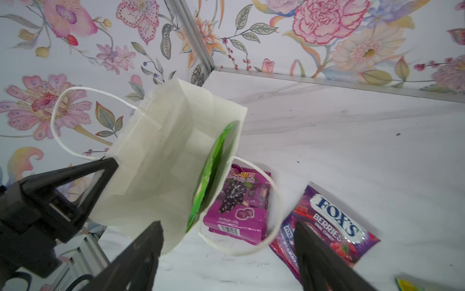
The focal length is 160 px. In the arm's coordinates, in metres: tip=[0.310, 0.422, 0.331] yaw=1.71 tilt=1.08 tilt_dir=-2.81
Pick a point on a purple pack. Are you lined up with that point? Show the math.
Purple pack: at (236, 217)
Where the gripper would land if lowered vertically: (275, 245)
Error right in the image ≈ -0.067 m
Error up in the image ≈ 0.047 m
Image right, in the arm's axes = (cos(yaw), sin(yaw)) = (cos(1.71), sin(1.71)) = (-0.139, 0.990)
Image up, in the arm's axes = (-sin(yaw), cos(yaw)) = (-0.990, -0.139)
Move = error right × image right + error up × image up = -0.067 × (-0.139, 0.990) + 0.047 × (-0.990, -0.139) = (-0.037, -0.073) m
Target = tip + move = (0.310, 0.422) + (-0.037, -0.073) = (0.273, 0.349) m
Distance to move = √((-0.037)² + (-0.073)²) = 0.082 m
Lined up (within 0.02 m)? 0.082 ≥ 0.02, so no
